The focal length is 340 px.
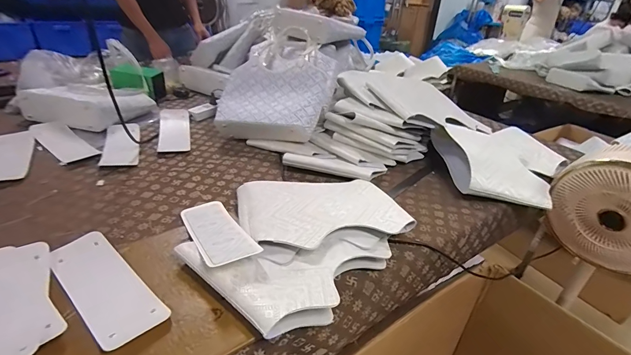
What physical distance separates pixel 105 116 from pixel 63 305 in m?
0.683

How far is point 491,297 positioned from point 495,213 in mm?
436

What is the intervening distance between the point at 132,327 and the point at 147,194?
0.372 metres

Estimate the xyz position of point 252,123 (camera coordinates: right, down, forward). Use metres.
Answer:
(-0.178, -0.154, 0.961)

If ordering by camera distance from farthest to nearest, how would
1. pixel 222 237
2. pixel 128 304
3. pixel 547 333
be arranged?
pixel 547 333 > pixel 222 237 > pixel 128 304

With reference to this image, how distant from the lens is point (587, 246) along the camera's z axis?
85.7 cm

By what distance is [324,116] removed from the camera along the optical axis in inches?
40.22

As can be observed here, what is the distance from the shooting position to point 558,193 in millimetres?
882

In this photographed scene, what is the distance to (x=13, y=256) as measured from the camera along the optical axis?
1.862 feet

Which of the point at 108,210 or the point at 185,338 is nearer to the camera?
the point at 185,338

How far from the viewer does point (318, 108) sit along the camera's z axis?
0.980m

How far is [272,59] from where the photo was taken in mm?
1206

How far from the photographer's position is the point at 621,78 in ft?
6.274

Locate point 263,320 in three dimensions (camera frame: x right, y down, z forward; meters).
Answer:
(-0.070, 0.195, 0.459)

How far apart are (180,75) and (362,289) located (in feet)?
3.803

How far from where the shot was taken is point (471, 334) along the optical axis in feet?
3.720

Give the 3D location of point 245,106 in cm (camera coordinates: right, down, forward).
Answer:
(-20.9, -21.6, 102.9)

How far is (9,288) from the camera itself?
20.52 inches

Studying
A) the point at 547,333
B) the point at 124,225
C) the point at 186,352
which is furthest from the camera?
the point at 547,333

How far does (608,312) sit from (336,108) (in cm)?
147.4

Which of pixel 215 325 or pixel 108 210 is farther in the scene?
pixel 108 210

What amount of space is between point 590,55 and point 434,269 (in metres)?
2.380

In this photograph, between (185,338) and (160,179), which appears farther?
(160,179)
